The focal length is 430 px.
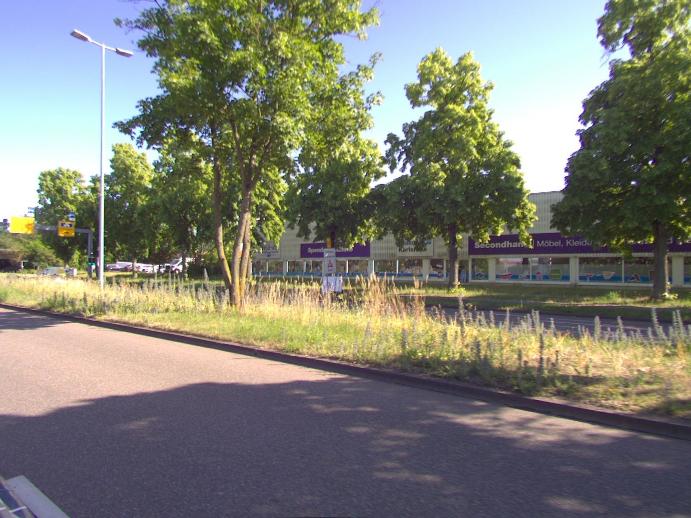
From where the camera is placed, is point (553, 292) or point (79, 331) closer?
point (79, 331)

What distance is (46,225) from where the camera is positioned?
194ft

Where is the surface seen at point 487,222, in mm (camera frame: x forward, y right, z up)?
(28393, 9167, 2319)

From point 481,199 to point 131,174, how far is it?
42.5 m

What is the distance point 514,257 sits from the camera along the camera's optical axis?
1322 inches

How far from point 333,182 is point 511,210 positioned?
1258 cm

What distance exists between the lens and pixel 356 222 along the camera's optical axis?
30.4 m

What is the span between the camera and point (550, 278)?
32.2 metres

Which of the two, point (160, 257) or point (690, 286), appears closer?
point (690, 286)

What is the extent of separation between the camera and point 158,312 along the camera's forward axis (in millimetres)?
11825

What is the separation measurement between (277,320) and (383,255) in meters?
31.6

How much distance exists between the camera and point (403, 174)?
30.5 m

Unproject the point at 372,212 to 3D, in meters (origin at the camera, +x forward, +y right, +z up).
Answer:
(30.74, 1.87, 3.25)

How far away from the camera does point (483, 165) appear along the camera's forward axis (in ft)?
84.8

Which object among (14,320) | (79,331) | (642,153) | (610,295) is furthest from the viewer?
(610,295)

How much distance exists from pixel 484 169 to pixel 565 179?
18.7ft

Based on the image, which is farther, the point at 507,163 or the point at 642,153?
the point at 507,163

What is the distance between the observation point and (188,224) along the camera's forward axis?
150 feet

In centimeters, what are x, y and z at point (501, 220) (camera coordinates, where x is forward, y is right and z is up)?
(2920, 1034, 249)

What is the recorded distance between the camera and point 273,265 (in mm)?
52133

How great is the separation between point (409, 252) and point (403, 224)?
30.1 feet

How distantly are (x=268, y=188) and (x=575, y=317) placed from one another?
27387 millimetres

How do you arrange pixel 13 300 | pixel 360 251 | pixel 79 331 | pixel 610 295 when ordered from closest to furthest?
pixel 79 331, pixel 13 300, pixel 610 295, pixel 360 251
